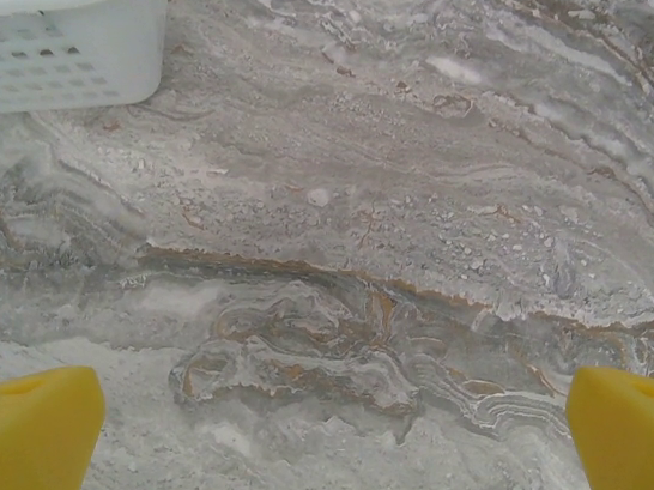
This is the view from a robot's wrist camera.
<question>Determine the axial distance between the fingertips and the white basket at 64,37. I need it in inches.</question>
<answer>4.9 in</answer>
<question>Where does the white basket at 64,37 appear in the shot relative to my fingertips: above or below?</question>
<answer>above</answer>
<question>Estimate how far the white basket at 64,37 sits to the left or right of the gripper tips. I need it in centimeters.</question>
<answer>left by 10.6 cm</answer>
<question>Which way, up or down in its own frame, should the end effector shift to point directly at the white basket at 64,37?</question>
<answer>up</answer>
